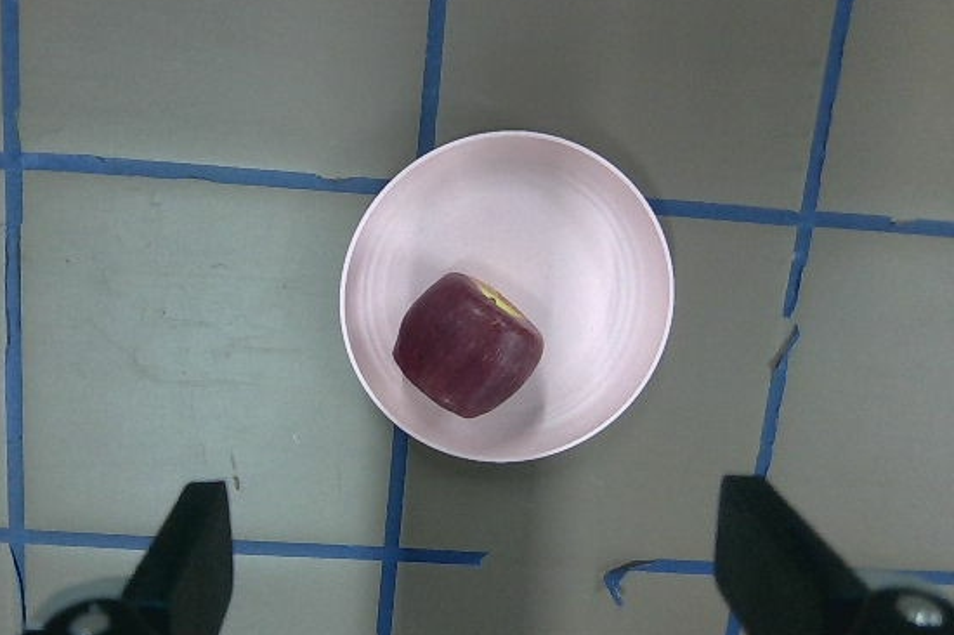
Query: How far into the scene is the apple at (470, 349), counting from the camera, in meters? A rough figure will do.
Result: 0.42 m
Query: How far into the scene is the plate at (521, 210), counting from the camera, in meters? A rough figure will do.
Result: 0.49 m
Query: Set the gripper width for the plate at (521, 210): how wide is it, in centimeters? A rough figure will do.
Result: 20 cm
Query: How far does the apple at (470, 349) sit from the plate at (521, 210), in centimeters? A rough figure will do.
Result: 11 cm
